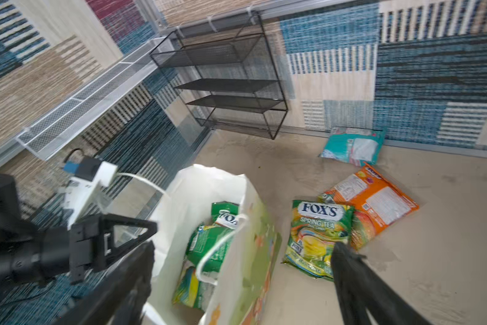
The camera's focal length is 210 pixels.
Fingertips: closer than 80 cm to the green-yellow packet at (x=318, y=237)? yes
